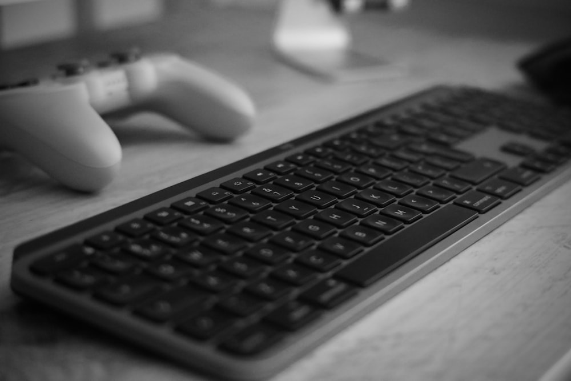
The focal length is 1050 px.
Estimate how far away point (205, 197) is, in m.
0.564
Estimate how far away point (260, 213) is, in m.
0.548
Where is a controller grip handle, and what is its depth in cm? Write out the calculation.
Pixel: (200, 99)
Edges: (151, 59), (250, 126)
Span in the image = √((250 - 151)² + (126 - 59)²) = 120 px
Actual span ≈ 8.0 cm
Depth = focal length · actual span / span in the image = 1050 · 8.0 / 120 = 70.0 cm
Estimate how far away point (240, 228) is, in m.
0.531
